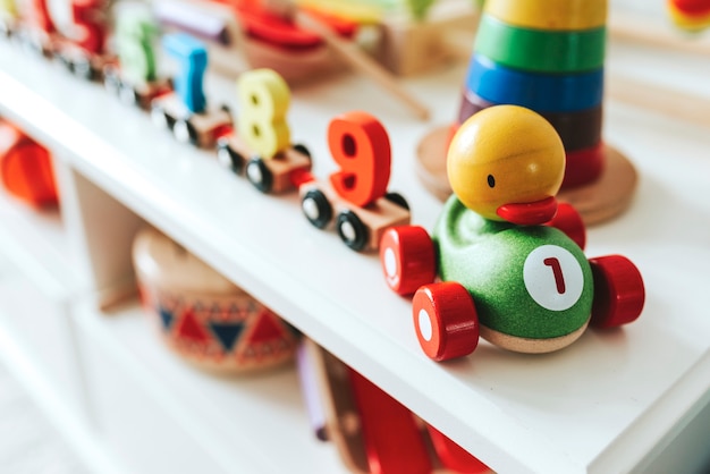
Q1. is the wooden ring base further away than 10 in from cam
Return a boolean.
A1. True

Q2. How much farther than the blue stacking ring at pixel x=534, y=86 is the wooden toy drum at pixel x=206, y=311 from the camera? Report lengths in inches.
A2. Approx. 5.2 in

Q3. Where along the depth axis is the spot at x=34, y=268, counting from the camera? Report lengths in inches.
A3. Approx. 34.6 in

